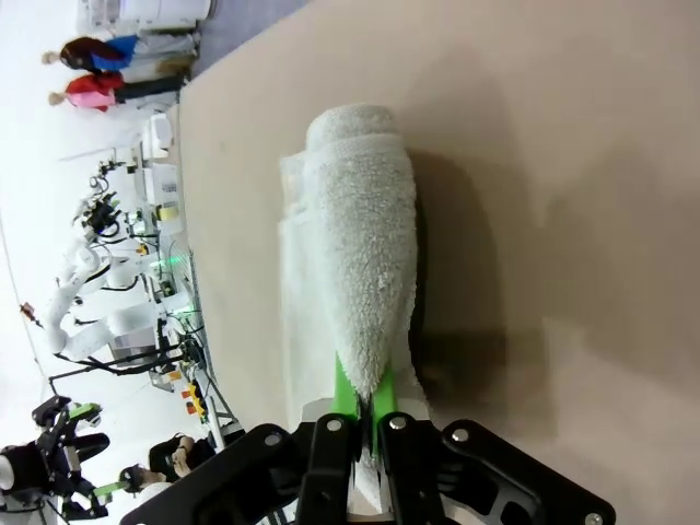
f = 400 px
Prompt: Let me know the depth of point (676, 116). No need to be exact.
Response: 9 centimetres

Prompt: Is point (149, 86) more than 800 centimetres from where the picture was taken? True or false?
Response: false

Prompt: How far into the scene is point (299, 42), counting from the camera? No need to be exact.
Response: 25 centimetres

Prompt: Tell me if point (139, 171) is farther away than point (621, 265). True or false?
Response: true

